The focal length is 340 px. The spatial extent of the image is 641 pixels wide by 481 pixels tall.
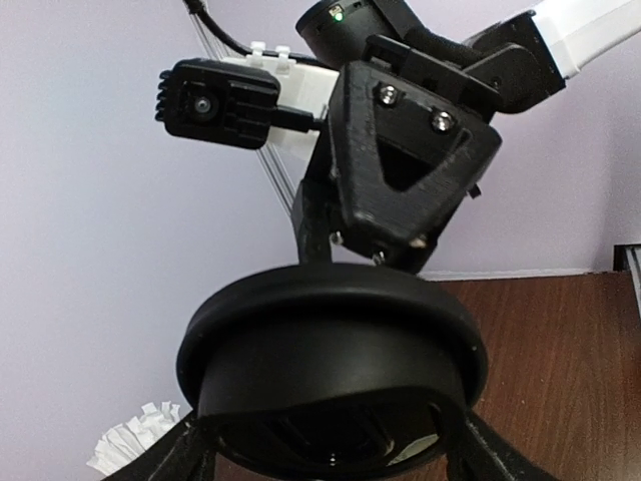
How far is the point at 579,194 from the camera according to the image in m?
0.471

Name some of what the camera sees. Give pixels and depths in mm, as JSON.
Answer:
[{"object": "lid", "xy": [331, 351], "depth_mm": 62}]

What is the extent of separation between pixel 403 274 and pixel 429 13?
54.6cm

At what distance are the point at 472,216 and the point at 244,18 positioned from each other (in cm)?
64.4

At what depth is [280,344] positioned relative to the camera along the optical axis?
6.5 cm

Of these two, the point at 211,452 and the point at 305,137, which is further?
the point at 305,137

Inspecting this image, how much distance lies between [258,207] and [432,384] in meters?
0.755

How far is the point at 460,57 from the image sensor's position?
0.162m

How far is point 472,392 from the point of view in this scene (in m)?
0.083

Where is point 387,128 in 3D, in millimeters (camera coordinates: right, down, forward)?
(19, -40, 105)

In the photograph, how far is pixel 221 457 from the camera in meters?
0.475

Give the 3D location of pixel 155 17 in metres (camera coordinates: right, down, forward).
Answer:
(-0.398, -0.533, 0.575)

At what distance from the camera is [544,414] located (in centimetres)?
32.4

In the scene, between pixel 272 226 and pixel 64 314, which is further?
pixel 272 226

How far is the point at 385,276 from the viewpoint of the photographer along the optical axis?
67 millimetres

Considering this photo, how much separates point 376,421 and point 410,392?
22mm

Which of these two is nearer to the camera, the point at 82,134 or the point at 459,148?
the point at 459,148

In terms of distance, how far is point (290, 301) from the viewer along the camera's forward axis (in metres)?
0.065
